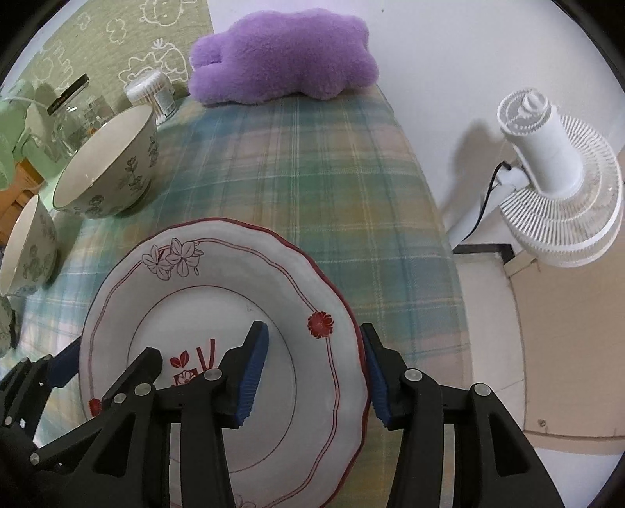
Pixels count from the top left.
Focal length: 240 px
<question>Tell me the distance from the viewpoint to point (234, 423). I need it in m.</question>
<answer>Approximately 0.062 meters.</answer>
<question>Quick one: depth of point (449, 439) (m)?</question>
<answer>Roughly 0.093 meters.</answer>
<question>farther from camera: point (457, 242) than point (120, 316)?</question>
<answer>yes</answer>
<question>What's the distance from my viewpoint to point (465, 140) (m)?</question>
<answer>Maybe 0.367 meters.</answer>
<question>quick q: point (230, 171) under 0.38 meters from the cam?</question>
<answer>yes</answer>
